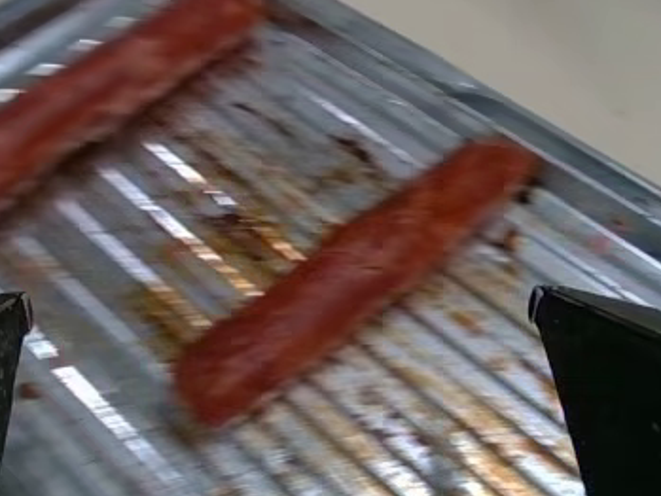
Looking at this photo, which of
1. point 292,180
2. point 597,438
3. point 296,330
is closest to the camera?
point 597,438

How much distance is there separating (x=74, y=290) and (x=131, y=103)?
0.049 meters

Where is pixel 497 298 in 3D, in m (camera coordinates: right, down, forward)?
(0.035, 0.011, 0.164)

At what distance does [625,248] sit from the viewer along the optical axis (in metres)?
0.171

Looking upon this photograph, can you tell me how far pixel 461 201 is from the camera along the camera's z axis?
0.163m

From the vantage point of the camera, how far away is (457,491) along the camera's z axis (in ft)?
0.459

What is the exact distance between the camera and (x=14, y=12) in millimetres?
191

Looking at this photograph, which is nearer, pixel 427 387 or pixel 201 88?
pixel 427 387

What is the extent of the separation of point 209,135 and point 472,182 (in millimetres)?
64

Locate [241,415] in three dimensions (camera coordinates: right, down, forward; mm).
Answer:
(-17, 32, 142)

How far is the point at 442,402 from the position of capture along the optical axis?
150 mm

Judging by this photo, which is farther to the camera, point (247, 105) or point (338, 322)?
point (247, 105)

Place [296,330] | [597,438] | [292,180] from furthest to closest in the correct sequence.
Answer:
[292,180] → [296,330] → [597,438]

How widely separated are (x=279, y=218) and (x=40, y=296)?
0.183 ft

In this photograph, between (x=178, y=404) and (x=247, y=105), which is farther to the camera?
(x=247, y=105)

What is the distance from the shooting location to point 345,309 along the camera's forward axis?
0.149 metres

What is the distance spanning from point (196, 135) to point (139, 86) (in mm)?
18

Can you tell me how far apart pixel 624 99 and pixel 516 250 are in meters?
0.059

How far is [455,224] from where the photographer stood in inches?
6.35

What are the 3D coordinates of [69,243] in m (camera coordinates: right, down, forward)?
(-0.059, -0.001, 0.163)

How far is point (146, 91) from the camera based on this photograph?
0.587 feet

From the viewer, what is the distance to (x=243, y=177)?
0.581 ft

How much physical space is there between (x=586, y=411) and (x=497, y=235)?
0.083 metres
